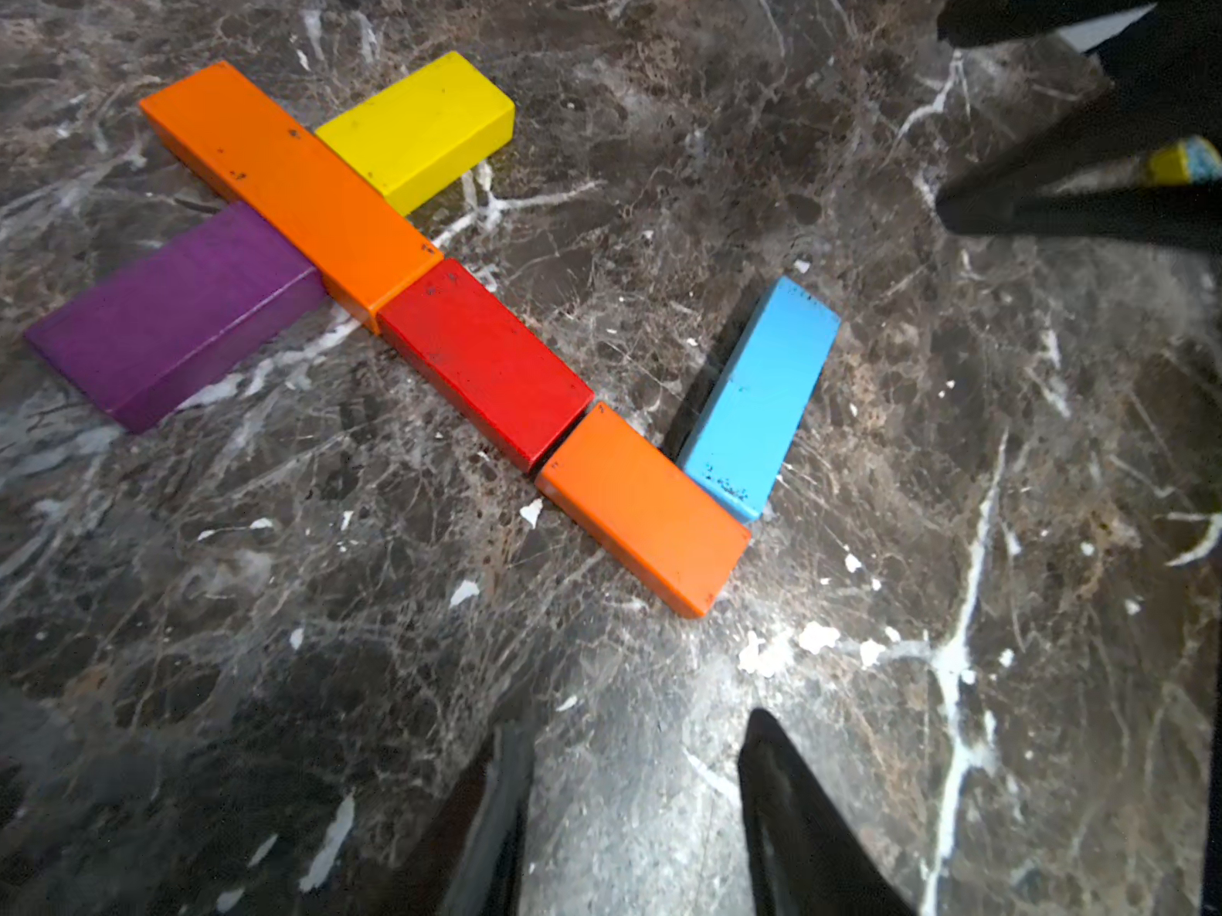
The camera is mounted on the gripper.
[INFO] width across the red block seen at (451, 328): 3.1 cm
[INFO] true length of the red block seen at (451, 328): 6.0 cm
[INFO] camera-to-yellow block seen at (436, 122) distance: 17.4 cm
